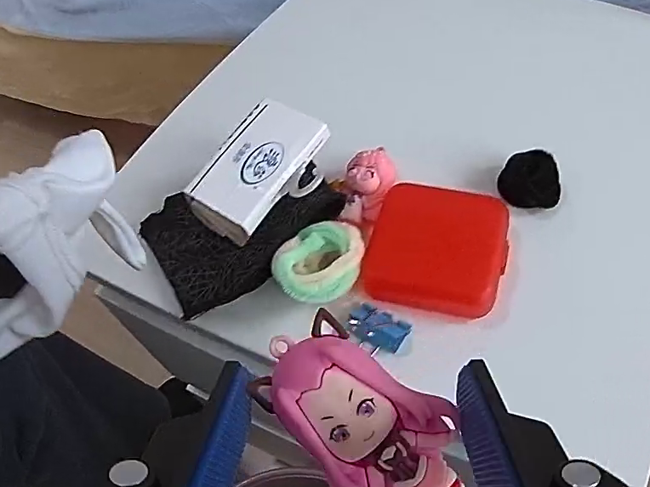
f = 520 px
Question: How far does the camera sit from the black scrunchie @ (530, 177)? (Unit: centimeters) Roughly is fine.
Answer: About 26 centimeters from the camera.

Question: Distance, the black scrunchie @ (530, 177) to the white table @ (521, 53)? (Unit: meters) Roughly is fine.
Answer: Roughly 0.14 meters.

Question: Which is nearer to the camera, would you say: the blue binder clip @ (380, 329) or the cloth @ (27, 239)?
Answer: The cloth, it seems.

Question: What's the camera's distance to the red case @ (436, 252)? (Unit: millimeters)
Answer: Depth: 232 millimeters.

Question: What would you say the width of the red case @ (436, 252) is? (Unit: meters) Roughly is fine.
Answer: I'd say 0.06 meters.

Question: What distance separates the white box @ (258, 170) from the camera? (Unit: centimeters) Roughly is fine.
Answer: That's 23 centimeters.

